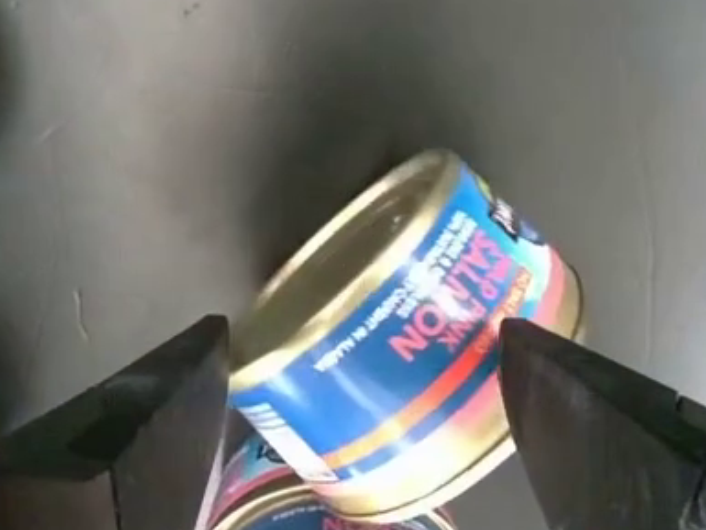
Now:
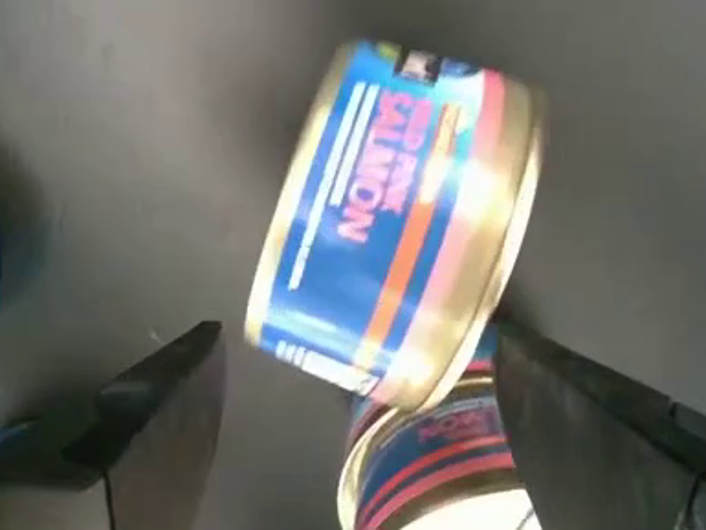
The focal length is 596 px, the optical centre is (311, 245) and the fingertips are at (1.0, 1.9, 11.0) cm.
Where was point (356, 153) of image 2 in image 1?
[438, 278]
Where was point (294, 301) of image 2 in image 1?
[308, 381]
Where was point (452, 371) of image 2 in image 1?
[424, 502]
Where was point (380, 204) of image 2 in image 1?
[439, 335]
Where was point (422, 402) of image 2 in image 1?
[371, 516]
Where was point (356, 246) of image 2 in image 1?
[399, 361]
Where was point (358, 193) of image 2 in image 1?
[424, 316]
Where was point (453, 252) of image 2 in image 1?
[479, 407]
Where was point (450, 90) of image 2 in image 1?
[526, 254]
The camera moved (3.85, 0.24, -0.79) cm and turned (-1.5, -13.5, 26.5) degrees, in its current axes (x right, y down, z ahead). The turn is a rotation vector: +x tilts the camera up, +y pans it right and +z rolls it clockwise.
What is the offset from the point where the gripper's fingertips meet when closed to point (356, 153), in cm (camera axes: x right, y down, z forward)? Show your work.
Match in image 1: (438, 278)
Lens distortion: small
With the camera's turn undone = (438, 278) rotated by (1.5, 13.5, -26.5) degrees = (588, 166)
Disparity in x = 588 − 356 = 232 px
Pixels from centre = 588 − 311 = 277 px
Depth = (focal length × move right − pixels from centre × move ahead) / disparity = (596 × 3.85 − 277 × (-0.79)) / 232 = (2294.6 − (-218.83)) / 232 = 2513.43 / 232 = 10.8 cm
Right of the camera = (x − centre x) × depth / focal length = (356 − 311) × 10.8 / 596 = 0.8 cm
Down from the camera = (y − centre y) × depth / focal length = (153 − 245) × 10.8 / 596 = -1.7 cm
From the fingertips = (right, down, depth) − fingertips = (0.8, -1.7, 10.8) − (1.0, 1.9, 11.0) = (-0.2, -3.6, -0.2) cm
Would the fingertips close on that exact spot? no
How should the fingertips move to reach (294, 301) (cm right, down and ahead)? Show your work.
Match in image 1: (308, 381)
Lens distortion: small
With the camera's turn undone = (308, 381) rotated by (1.5, 13.5, -26.5) degrees = (506, 324)
Disparity in x = 506 − 294 = 212 px
Pixels from centre = 506 − 311 = 195 px
Depth = (focal length × move right − pixels from centre × move ahead) / disparity = (596 × 3.85 − 195 × (-0.79)) / 212 = (2294.6 − (-154.05)) / 212 = 2448.65 / 212 = 11.6 cm
Right of the camera = (x − centre x) × depth / focal length = (294 − 311) × 11.6 / 596 = -0.3 cm
Down from the camera = (y − centre y) × depth / focal length = (301 − 245) × 11.6 / 596 = 1.1 cm
From the fingertips = (right, down, depth) − fingertips = (-0.3, 1.1, 11.6) − (1.0, 1.9, 11.0) = (-1.3, -0.8, 0.6) cm
Would the fingertips close on that exact spot? maybe
